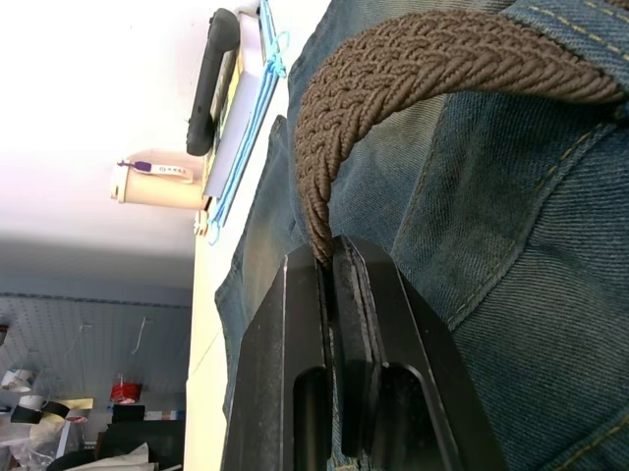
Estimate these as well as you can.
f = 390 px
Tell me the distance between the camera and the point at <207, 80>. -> Roughly 547 millimetres
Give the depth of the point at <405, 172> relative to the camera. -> Roughly 162 millimetres
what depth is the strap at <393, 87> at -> Roughly 72 millimetres
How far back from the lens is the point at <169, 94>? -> Roughly 686 millimetres
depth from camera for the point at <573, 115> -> Roughly 84 millimetres
